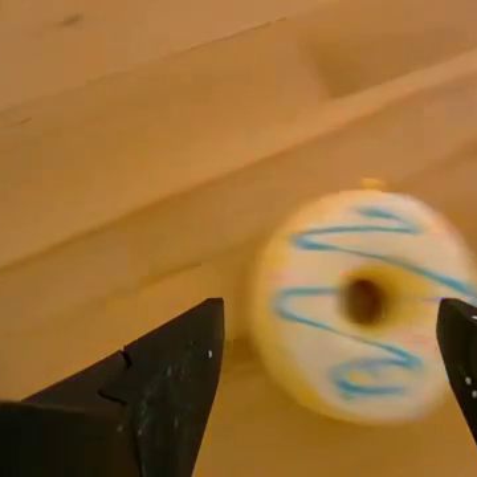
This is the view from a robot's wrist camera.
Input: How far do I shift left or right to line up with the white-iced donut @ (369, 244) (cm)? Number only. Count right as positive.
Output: 2.1
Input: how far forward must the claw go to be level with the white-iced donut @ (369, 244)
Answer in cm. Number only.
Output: 4.6
